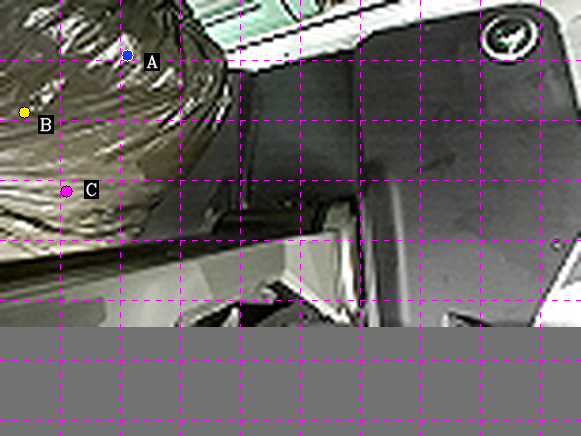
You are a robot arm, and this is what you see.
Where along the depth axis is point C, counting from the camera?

10.3 in

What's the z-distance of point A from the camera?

9.8 in

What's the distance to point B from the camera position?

9.1 in

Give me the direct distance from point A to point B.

3.0 in

